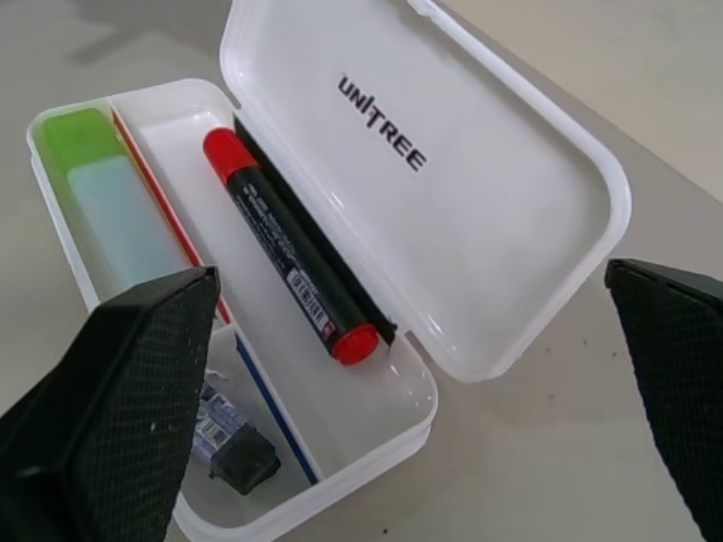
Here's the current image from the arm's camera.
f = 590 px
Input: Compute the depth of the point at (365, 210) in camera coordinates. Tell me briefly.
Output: It's roughly 8.9 inches from the lens.
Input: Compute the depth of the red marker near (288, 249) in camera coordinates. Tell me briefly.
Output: It's roughly 8.7 inches from the lens.
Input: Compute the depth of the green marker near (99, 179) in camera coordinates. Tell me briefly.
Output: It's roughly 9.7 inches from the lens.
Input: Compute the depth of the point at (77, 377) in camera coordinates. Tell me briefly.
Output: It's roughly 2.5 inches from the lens.
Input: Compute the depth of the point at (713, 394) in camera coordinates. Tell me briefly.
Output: It's roughly 2.9 inches from the lens.
